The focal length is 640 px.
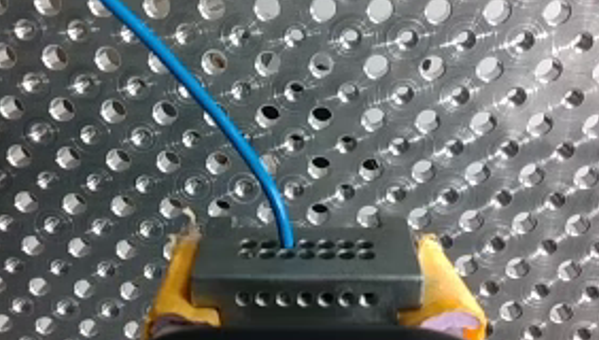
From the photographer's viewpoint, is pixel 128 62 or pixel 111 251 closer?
pixel 128 62

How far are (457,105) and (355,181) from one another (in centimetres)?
4.8

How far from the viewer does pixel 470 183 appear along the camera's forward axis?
24.7cm

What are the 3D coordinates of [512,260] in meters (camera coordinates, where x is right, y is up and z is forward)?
(0.086, -0.036, 0.258)

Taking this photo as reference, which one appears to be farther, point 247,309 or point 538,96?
point 538,96

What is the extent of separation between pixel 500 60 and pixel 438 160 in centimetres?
4.3

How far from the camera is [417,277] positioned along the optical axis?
11.5 centimetres

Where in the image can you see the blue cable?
(170, 56)

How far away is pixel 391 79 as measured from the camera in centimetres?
23.5

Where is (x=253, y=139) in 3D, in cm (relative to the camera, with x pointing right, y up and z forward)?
(-1.8, 1.2, 24.7)

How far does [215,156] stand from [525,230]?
0.412ft

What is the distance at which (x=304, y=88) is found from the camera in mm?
238

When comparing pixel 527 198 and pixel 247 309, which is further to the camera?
pixel 527 198

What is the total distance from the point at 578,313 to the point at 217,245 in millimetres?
198

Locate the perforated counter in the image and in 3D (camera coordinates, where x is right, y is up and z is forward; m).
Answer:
(532, 60), at (0.083, 0.039, 0.229)

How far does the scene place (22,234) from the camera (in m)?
0.27

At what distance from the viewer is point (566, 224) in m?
0.25

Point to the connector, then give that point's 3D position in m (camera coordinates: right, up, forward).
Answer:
(306, 273), at (0.001, -0.018, 0.112)

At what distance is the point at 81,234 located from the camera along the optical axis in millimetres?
268

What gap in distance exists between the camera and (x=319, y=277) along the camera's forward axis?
0.11m
